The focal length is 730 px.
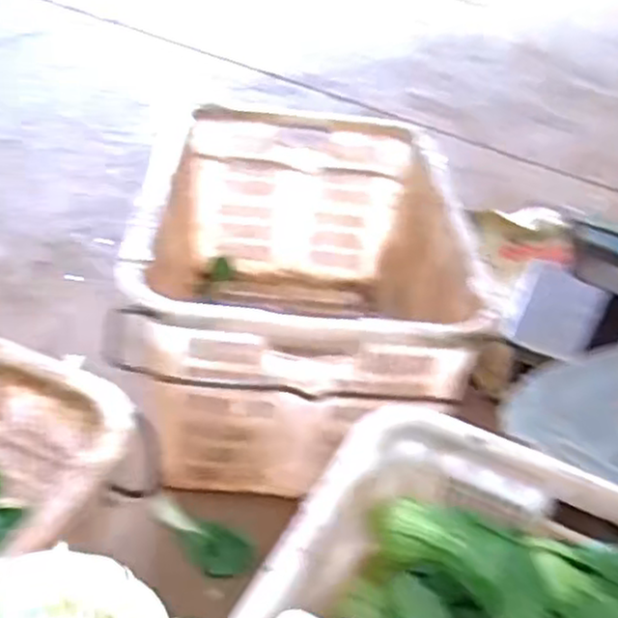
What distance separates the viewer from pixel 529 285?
1474 mm

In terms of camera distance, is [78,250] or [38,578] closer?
[38,578]

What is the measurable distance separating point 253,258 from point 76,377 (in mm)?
862

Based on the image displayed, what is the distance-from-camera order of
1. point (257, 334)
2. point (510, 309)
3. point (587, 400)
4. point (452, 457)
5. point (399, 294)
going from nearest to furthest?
1. point (452, 457)
2. point (257, 334)
3. point (587, 400)
4. point (399, 294)
5. point (510, 309)

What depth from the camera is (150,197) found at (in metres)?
1.058

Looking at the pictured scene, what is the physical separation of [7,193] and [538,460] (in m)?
1.407

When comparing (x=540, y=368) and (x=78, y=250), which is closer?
(x=540, y=368)

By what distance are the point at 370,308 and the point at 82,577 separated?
1223 mm

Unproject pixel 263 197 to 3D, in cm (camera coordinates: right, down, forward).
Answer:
(-9.2, -22.3, 145.6)

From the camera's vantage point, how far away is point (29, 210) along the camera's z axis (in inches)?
64.28

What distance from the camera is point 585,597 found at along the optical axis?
0.671m

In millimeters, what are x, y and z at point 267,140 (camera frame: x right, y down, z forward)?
(-78, -322, 1387)

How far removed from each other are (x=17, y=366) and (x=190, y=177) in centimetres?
74.2

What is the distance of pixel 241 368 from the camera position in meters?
0.906

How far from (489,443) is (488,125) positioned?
6.456ft

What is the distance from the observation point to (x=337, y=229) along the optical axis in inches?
59.56

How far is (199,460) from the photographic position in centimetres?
104.7

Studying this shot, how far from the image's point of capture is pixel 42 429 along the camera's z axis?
75.0 cm

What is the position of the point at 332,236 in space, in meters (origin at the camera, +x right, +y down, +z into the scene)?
(0.049, -0.152, 1.522)

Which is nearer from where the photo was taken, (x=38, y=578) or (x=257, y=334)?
(x=38, y=578)

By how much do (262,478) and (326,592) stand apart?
41.9 centimetres

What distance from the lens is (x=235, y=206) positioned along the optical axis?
1457 mm

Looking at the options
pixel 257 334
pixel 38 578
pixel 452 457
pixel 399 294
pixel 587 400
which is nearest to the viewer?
pixel 38 578
